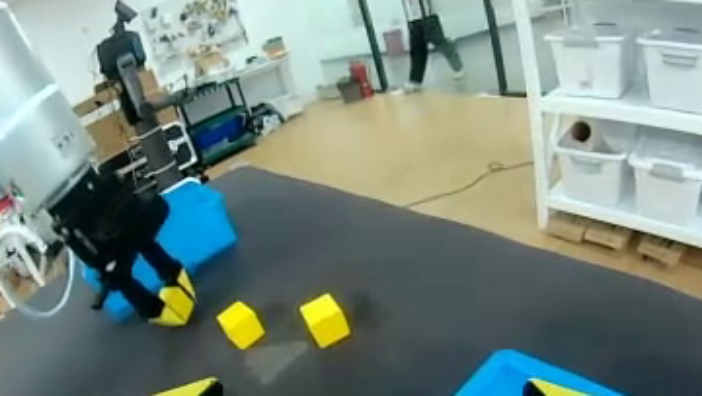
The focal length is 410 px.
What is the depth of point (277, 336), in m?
0.382
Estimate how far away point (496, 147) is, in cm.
242.1
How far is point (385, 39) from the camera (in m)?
3.819
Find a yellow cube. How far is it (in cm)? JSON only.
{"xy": [324, 318], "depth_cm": 34.7}
